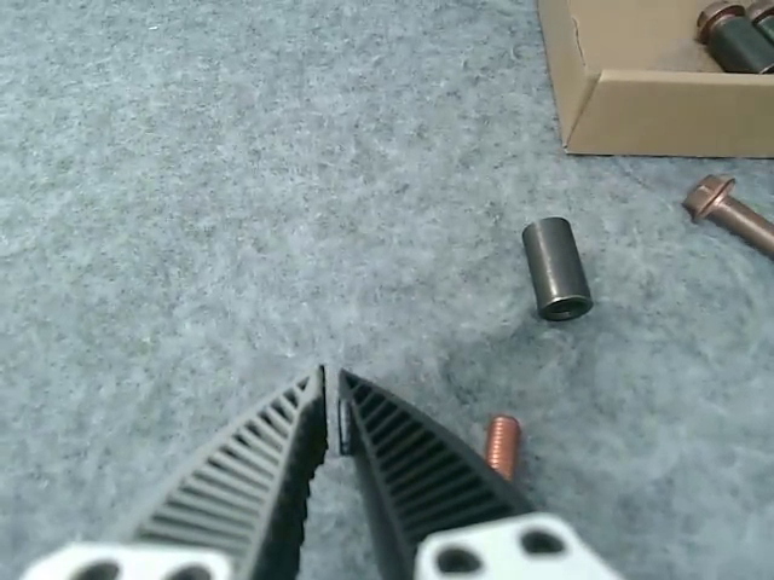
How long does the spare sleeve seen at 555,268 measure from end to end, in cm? It's 3.5 centimeters long.
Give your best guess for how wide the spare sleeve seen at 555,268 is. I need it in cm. Roughly 1.5 centimeters.
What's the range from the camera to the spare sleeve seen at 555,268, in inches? Estimated at 6.8 inches.
